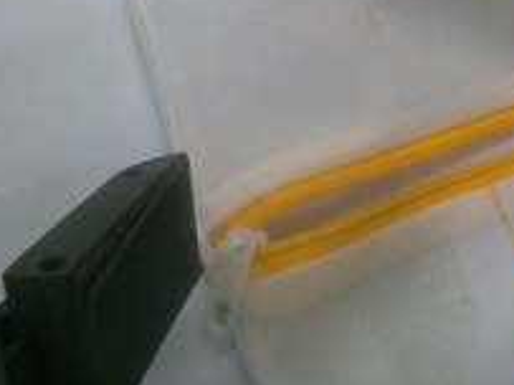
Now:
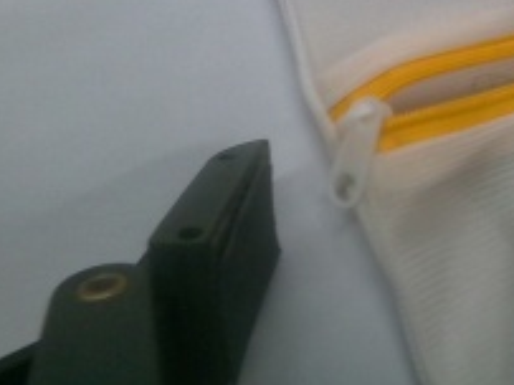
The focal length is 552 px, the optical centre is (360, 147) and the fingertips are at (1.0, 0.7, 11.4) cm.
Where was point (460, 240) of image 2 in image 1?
[340, 358]
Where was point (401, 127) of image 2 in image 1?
[274, 255]
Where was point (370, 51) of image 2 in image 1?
[249, 176]
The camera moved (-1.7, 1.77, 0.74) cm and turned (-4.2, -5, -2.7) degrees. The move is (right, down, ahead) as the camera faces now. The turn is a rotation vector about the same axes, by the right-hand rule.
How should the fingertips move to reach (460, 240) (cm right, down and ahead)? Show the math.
In image 1: (340, 358)
Lens distortion: small
Corrected for the turn = (340, 358) rotated by (4.2, 5, 2.7) degrees = (379, 313)
Shift in x = 379 - 460 = -81 px
Pixels from centre = 379 - 360 = 19 px
Depth = (focal length * move right - pixels from centre * move ahead) / shift = (552 * (-1.7) - 19 * 0.74) / (-81) = (-938.4 - 14.06) / (-81) = -952.46 / (-81) = 11.8 cm
Right of the camera = (x - centre x) * depth / focal length = (460 - 360) * 11.8 / 552 = 2.1 cm
Down from the camera = (y - centre y) * depth / focal length = (240 - 147) * 11.8 / 552 = 2.0 cm
Offset = (right, down, depth) - fingertips = (2.1, 2.0, 11.8) - (1.0, 0.7, 11.4) = (1.1, 1.3, 0.4) cm
Between the fingers? maybe
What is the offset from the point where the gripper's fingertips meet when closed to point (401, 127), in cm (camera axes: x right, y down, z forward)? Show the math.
In image 1: (274, 255)
Lens distortion: small
Corrected for the turn = (274, 255) rotated by (4.2, 5, 2.7) degrees = (320, 210)
Shift in y = 210 - 127 = 83 px
Pixels from centre = 210 - 147 = 63 px
Depth = (focal length * move down - pixels from centre * move ahead) / shift = (552 * 1.77 - 63 * 0.74) / 83 = (977.04 - 46.62) / 83 = 930.42 / 83 = 11.2 cm
Right of the camera = (x - centre x) * depth / focal length = (401 - 360) * 11.2 / 552 = 0.8 cm
Down from the camera = (y - centre y) * depth / focal length = (127 - 147) * 11.2 / 552 = -0.4 cm
Offset = (right, down, depth) - fingertips = (0.8, -0.4, 11.2) - (1.0, 0.7, 11.4) = (-0.2, -1.1, -0.2) cm
Between the fingers? maybe
